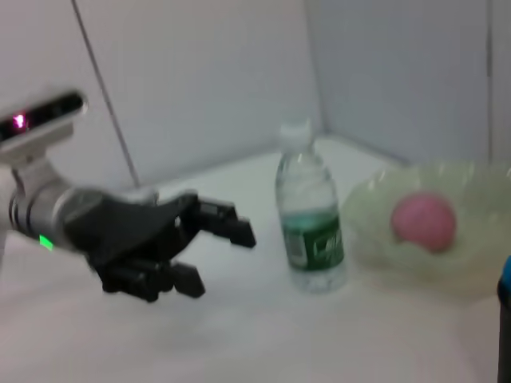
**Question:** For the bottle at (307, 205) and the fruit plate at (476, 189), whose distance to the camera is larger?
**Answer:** the fruit plate

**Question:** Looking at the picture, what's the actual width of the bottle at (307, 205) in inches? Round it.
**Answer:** roughly 2 inches

